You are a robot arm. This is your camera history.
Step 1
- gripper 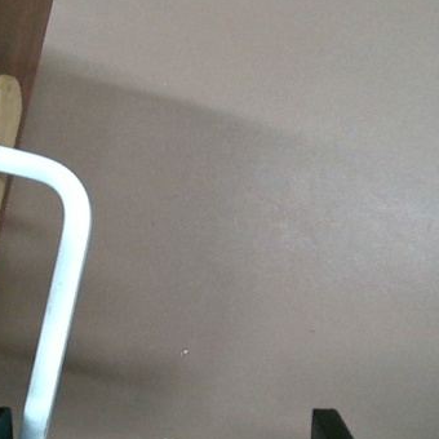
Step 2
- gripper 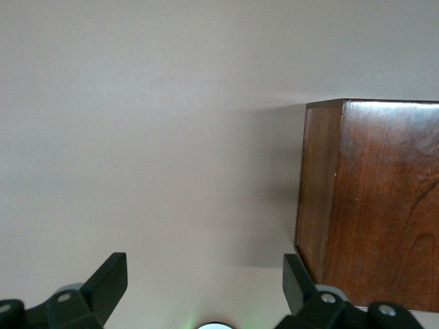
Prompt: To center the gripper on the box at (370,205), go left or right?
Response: right

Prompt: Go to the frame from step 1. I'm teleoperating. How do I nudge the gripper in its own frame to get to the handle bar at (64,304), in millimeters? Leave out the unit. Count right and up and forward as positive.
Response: (-27, +47, -17)

